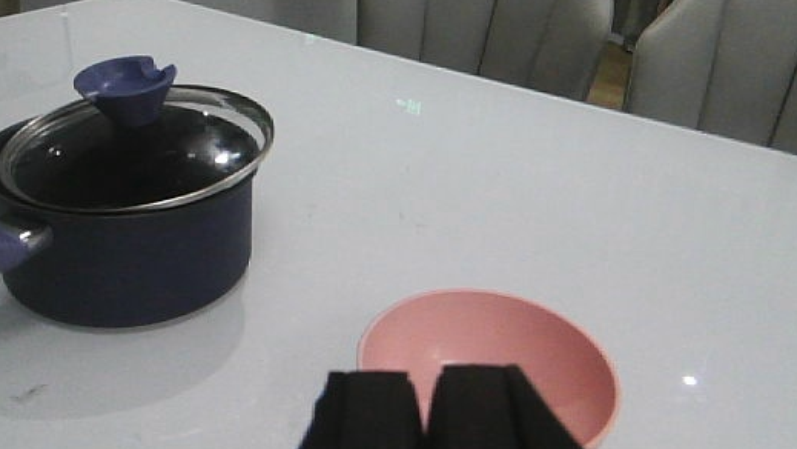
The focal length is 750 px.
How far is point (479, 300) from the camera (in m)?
0.453
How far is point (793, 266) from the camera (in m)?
0.635
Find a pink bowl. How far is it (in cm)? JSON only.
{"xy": [510, 348], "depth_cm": 45.1}
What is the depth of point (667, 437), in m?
0.442
